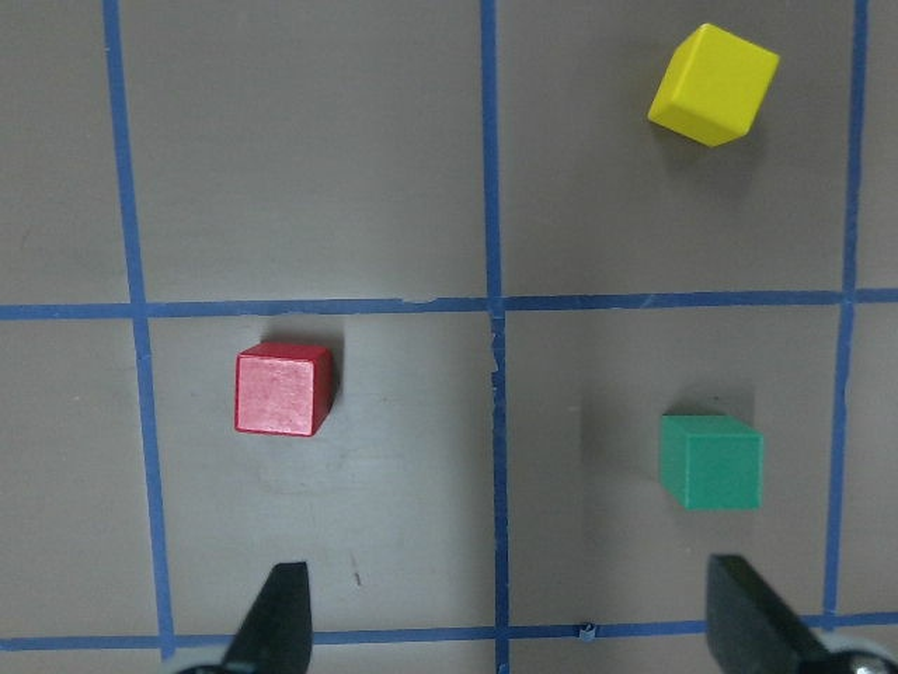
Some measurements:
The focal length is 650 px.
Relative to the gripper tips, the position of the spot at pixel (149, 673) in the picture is lower.
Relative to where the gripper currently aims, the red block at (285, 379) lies 0.115 m to the left and 0.007 m up.
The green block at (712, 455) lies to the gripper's right.
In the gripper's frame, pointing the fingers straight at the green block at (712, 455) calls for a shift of 0.147 m to the right and 0.042 m down.
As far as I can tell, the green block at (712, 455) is 0.406 m from the camera.
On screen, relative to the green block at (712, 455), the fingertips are lower.
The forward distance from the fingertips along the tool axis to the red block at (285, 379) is 0.234 m.
